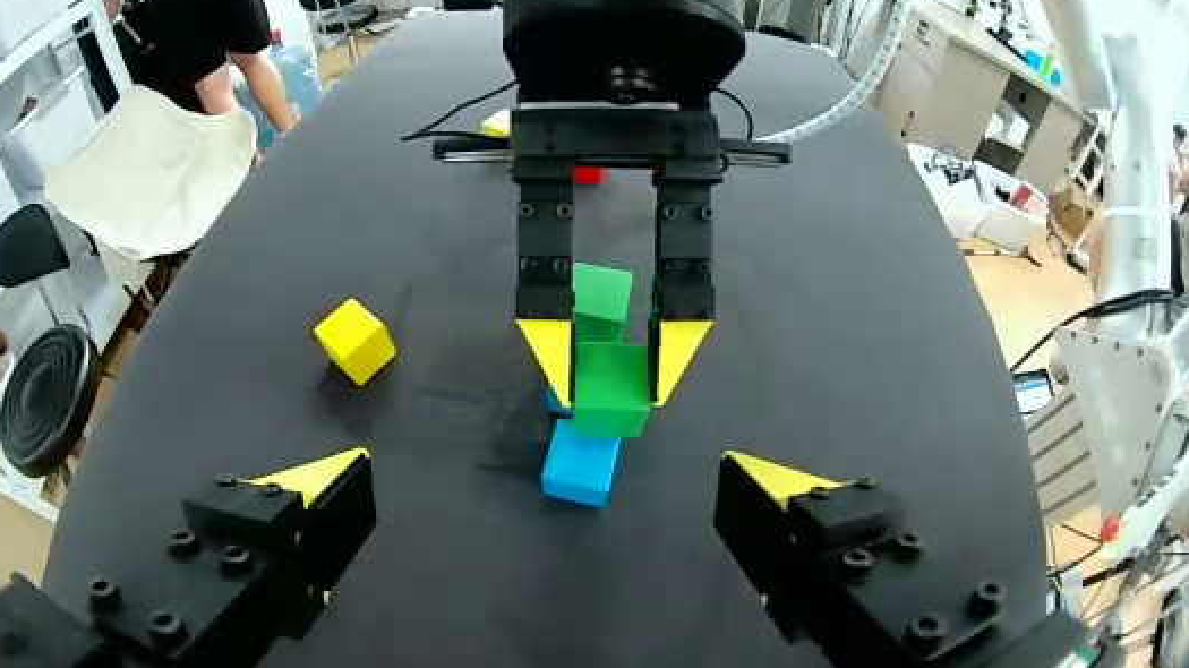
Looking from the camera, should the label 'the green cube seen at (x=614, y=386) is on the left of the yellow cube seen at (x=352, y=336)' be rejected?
Yes
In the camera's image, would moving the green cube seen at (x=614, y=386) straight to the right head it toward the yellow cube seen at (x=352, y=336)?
No
